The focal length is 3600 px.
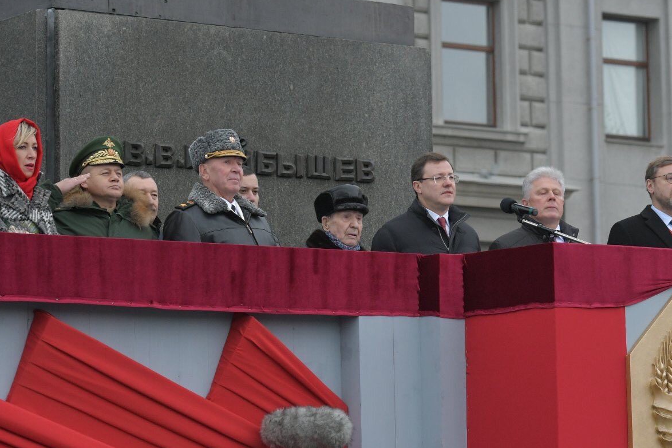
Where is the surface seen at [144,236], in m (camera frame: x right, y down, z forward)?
(-0.74, 0.05, 13.91)

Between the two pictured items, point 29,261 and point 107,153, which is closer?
point 29,261

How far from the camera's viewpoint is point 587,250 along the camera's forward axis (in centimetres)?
1237

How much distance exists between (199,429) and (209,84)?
422 cm

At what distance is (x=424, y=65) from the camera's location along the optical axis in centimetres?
1702

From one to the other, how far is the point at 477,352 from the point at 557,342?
676 mm

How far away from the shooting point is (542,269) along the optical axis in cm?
1224

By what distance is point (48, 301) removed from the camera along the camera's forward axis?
11.2m

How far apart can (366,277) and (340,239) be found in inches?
87.9

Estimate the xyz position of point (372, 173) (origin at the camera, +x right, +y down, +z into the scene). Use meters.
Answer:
(0.17, -0.23, 16.36)

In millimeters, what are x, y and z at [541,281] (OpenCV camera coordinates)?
(700, 195, 12236)

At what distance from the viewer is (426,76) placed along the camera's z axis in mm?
17023

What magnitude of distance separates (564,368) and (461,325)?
2.81ft

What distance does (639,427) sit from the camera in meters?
12.3

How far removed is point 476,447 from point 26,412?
217cm

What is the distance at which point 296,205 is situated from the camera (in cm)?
1598

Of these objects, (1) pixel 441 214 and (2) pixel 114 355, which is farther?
(1) pixel 441 214

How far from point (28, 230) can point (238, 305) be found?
44.5 inches

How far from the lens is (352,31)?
54.7 feet

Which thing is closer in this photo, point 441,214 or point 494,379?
point 494,379

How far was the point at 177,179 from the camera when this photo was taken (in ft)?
50.7
